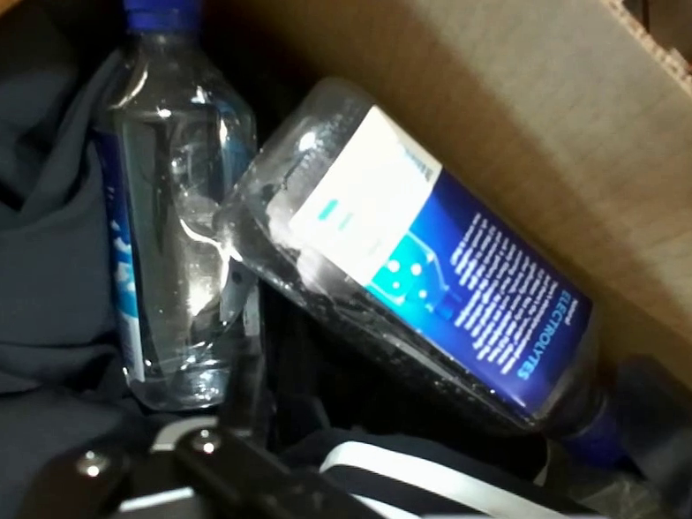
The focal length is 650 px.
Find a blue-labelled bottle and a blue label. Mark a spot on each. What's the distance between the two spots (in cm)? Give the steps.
Blue-labelled bottle: pixel (360, 230), depth ≈ 19.5 cm
Blue label: pixel (474, 289), depth ≈ 20.6 cm
Offset in the image plane ≈ 4.1 cm
Depth offset = 20.6 - 19.5 = 1.1 cm
Total distance = sqrt(offset in the image plane^2 + depth offset^2) = sqrt(4.1^2 + 1.1^2) = 4.2 cm
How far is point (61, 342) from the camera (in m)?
0.254
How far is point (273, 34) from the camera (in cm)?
30.4
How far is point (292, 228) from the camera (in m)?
0.192
